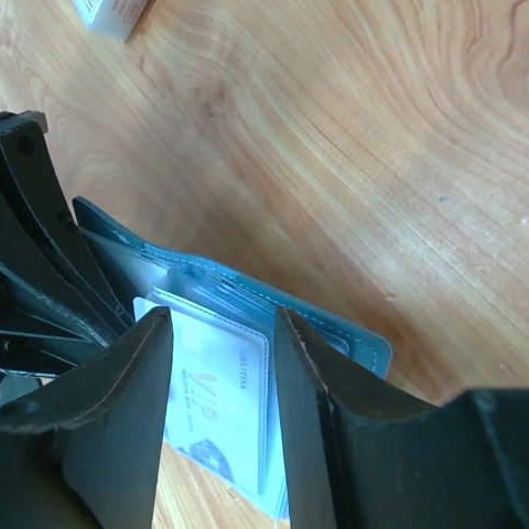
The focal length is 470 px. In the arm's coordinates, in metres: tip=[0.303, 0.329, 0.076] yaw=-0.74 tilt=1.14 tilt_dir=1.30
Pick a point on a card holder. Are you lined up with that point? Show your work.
Card holder: at (218, 300)
Going straight down, the gripper lands at: (230, 317)
Error right in the picture ≈ -0.010 m
Error up in the picture ≈ 0.006 m
Picture right, in the arm's axes = (cos(yaw), sin(yaw)) = (cos(-0.74), sin(-0.74)) = (0.738, -0.674)
Picture up, in the arm's axes = (-sin(yaw), cos(yaw)) = (0.674, 0.738)
Move = error right · picture right + error up · picture up = -0.010 · (0.738, -0.674) + 0.006 · (0.674, 0.738) = (-0.003, 0.011) m
Goal = tip + move = (0.303, 0.329) + (-0.003, 0.011) = (0.300, 0.340) m
Length of the move = √((-0.003)² + 0.011²) = 0.011 m
Lined up (within 0.02 m)? 0.011 < 0.02, so yes
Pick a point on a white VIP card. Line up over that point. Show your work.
White VIP card: at (215, 413)
Going straight down, the gripper lands at: (230, 317)
Error right in the picture ≈ -0.022 m
Error up in the picture ≈ -0.037 m
Picture right, in the arm's axes = (cos(yaw), sin(yaw)) = (cos(-0.74), sin(-0.74)) = (0.738, -0.674)
Picture up, in the arm's axes = (-sin(yaw), cos(yaw)) = (0.674, 0.738)
Move = error right · picture right + error up · picture up = -0.022 · (0.738, -0.674) + (-0.037) · (0.674, 0.738) = (-0.041, -0.012) m
Goal = tip + move = (0.303, 0.329) + (-0.041, -0.012) = (0.262, 0.317) m
Length of the move = √((-0.041)² + (-0.012)²) = 0.043 m
Lined up before moving (within 0.02 m)? 0.043 ≥ 0.02, so no
